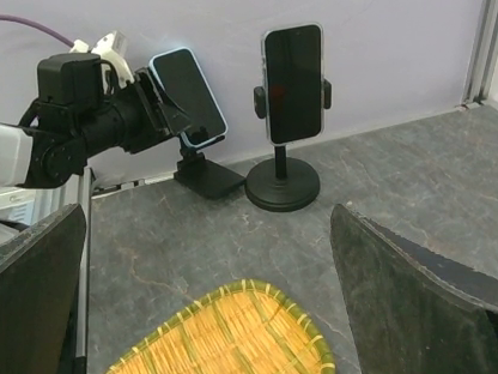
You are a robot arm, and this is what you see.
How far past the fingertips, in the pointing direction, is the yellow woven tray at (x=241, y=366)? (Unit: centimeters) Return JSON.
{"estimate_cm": 6.5}
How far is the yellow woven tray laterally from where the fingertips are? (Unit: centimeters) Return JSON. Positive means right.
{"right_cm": 3.2}
